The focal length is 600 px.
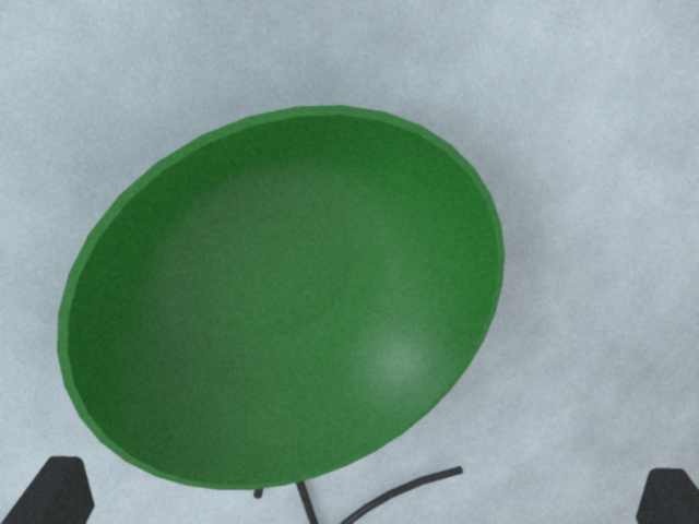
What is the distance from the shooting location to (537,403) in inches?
14.91

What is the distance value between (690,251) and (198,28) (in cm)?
30.6

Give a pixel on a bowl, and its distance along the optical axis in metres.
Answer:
(281, 297), 0.261 metres

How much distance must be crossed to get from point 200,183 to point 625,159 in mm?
210

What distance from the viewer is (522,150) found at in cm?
27.3

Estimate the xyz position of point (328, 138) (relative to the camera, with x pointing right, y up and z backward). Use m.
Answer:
(-0.007, 0.044, -0.212)

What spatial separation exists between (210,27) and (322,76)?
44 millimetres

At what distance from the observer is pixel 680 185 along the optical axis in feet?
1.062

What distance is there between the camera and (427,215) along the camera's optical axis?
0.246 meters

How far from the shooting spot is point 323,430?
272 mm

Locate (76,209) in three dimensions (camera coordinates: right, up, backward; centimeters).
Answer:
(-9.7, 1.9, -21.5)

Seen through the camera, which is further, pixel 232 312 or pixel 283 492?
pixel 283 492

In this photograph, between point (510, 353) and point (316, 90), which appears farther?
point (510, 353)

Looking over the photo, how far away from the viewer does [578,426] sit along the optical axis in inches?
16.13

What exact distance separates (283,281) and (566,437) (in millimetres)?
259

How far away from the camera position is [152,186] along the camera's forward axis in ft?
0.605

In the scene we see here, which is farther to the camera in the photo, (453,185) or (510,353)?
(510,353)

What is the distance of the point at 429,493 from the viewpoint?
1.268 feet
